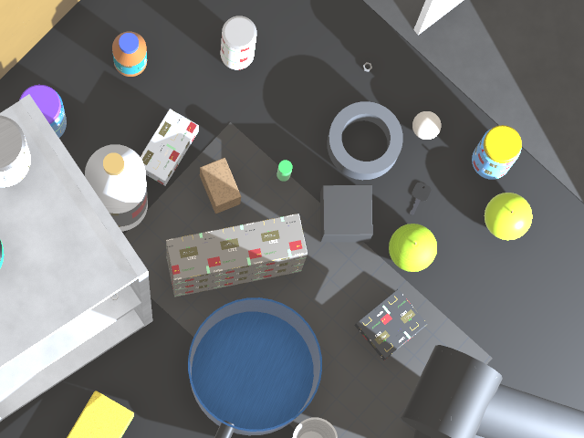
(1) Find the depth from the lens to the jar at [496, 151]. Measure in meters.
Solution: about 3.26m
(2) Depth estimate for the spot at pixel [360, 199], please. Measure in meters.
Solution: about 3.30m
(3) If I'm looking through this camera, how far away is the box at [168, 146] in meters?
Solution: about 3.33m
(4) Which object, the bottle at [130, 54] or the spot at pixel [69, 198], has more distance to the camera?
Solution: the bottle at [130, 54]
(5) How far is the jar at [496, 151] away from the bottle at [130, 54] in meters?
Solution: about 0.58m
